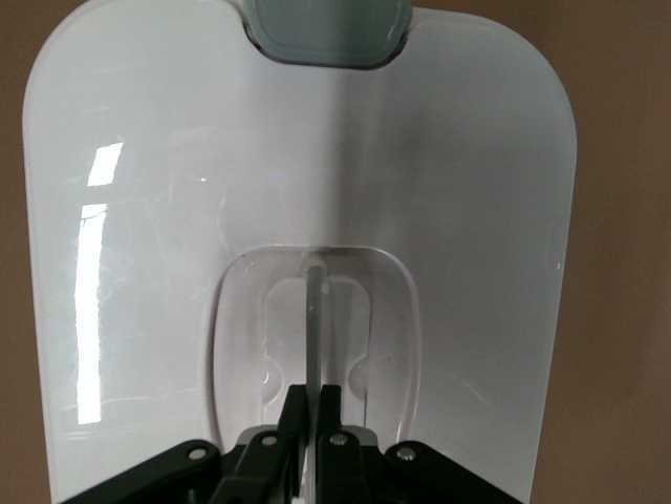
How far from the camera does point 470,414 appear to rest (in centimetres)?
24.3

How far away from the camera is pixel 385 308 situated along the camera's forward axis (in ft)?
0.72

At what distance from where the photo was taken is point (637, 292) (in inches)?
13.01

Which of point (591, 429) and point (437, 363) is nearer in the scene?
point (437, 363)

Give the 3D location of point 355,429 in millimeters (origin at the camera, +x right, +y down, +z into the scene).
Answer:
(6, 58, 136)

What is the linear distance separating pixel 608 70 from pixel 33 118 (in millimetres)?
356

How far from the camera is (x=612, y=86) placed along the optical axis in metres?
0.29

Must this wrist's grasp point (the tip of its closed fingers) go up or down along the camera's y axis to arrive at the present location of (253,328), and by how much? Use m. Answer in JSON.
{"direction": "up", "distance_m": 0.026}

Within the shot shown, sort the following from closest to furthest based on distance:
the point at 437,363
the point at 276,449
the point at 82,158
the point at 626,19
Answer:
the point at 276,449 < the point at 82,158 < the point at 437,363 < the point at 626,19

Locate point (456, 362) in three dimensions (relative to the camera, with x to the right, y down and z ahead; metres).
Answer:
(0.068, 0.061, 0.235)

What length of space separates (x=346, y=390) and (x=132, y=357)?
0.378 feet

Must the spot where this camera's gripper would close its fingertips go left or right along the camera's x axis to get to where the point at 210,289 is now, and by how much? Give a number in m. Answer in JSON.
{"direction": "left", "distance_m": 0.057}

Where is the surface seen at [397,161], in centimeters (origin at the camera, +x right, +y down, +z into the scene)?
(3.0, -4.9, 20.8)

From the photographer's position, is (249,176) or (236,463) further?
(249,176)

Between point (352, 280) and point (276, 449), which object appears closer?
point (276, 449)

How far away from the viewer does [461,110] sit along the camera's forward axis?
20.4 cm

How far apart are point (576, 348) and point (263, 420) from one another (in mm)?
265

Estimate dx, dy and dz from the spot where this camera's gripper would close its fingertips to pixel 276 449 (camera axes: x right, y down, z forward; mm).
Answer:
(-7, -8, -51)

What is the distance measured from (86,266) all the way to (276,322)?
0.10 m

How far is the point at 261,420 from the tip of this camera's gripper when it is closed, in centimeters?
5.9

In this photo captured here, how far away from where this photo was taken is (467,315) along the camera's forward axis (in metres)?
0.23

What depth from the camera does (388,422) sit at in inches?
9.04

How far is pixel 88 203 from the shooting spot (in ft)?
0.64

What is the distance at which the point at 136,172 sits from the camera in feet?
0.65

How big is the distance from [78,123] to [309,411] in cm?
16.5

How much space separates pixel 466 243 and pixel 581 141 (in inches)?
6.01

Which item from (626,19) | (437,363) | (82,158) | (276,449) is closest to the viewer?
(276,449)
